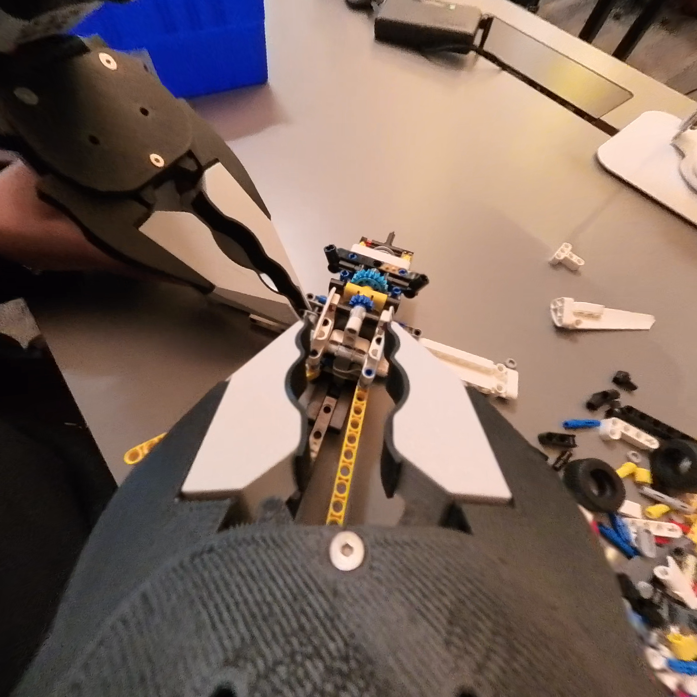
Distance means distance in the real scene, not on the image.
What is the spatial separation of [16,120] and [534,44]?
2.029ft

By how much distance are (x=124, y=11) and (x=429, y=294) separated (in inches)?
13.69

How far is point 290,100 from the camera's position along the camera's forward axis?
32.9 centimetres

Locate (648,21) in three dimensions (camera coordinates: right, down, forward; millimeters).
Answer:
(1246, -1359, 1214)

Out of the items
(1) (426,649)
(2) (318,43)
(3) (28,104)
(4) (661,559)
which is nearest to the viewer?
(1) (426,649)

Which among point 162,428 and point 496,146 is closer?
point 162,428

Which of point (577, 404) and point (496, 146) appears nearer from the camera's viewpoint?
point (577, 404)

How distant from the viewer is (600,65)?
41.4cm

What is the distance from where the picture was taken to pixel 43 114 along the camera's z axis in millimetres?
114

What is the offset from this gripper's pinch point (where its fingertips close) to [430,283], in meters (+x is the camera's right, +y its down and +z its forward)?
(0.068, -0.040, 0.091)

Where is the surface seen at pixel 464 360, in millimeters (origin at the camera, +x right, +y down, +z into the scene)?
(84, 9, 211)

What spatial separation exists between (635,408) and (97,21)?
0.514 metres

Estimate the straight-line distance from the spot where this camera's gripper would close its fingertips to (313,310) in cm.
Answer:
6.4

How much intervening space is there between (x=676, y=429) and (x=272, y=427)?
266 millimetres

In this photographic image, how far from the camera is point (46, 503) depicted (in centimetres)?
17.2

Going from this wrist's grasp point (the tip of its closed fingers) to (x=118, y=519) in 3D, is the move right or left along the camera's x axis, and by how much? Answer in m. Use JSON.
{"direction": "left", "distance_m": 0.045}

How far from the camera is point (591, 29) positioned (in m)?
1.342

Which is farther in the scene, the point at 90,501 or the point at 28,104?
the point at 90,501

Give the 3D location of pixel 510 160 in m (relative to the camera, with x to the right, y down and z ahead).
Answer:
(0.174, -0.202, 0.314)

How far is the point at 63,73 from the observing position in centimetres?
12.0

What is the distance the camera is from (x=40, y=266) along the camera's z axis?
0.176m

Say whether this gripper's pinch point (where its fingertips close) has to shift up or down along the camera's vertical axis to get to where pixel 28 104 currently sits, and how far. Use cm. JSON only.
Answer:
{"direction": "up", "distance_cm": 7.9}

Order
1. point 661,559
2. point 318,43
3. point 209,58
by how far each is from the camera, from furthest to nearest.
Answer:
1. point 318,43
2. point 209,58
3. point 661,559

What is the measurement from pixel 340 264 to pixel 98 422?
7.05 inches

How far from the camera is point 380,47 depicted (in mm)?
391

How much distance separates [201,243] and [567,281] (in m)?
0.286

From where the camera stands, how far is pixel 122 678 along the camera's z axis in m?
0.038
